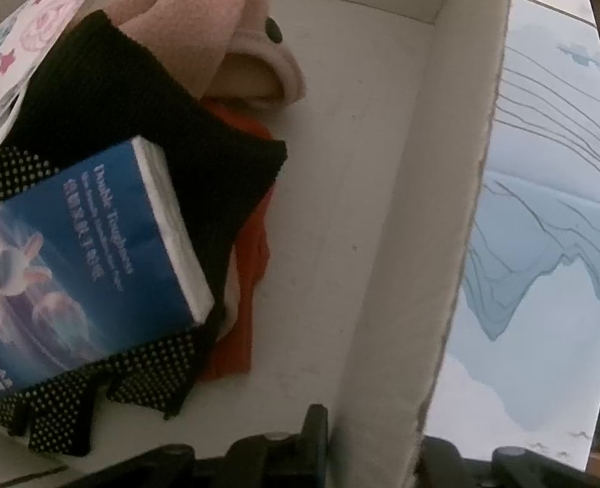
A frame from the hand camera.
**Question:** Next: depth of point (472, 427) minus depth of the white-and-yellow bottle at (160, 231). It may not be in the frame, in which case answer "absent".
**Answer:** absent

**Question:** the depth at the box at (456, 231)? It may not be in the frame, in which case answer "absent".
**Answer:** Approx. 8.5cm.

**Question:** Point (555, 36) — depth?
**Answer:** Approx. 24.0cm.

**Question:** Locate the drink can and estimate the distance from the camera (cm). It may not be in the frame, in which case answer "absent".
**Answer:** absent

